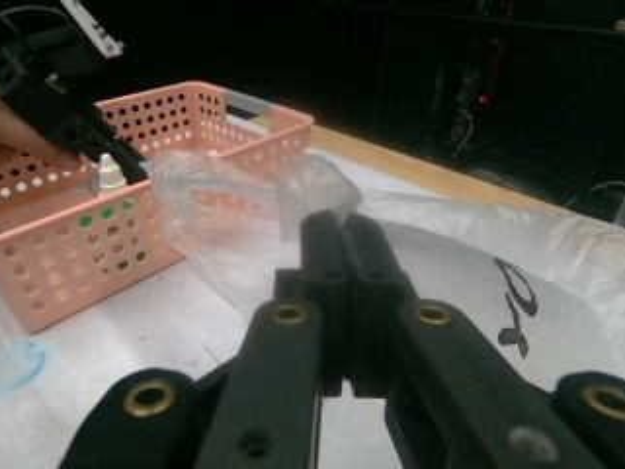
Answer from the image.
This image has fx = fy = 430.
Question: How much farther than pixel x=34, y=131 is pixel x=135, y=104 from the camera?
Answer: About 0.163 m

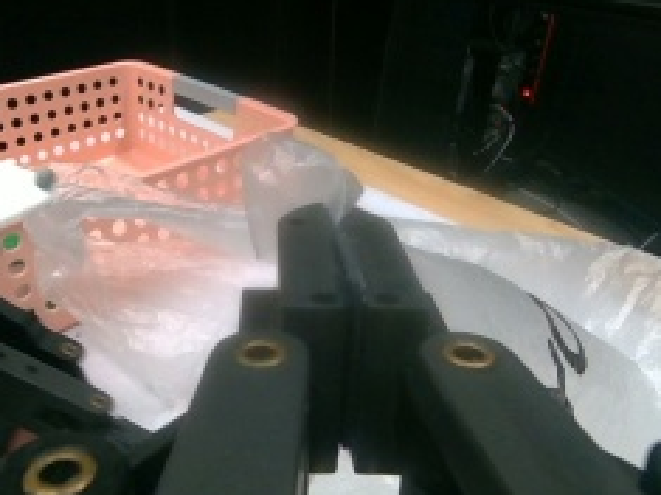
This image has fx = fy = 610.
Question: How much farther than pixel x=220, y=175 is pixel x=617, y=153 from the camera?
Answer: About 1.411 m

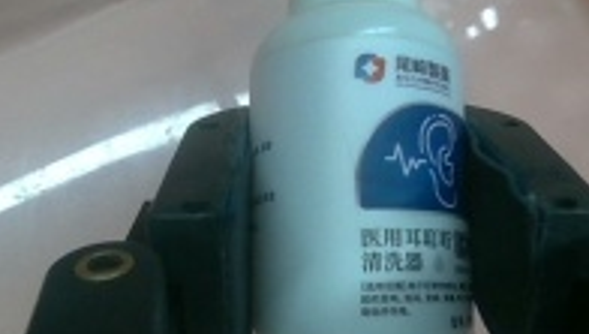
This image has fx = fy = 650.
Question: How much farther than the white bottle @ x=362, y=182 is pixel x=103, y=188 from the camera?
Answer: About 0.049 m

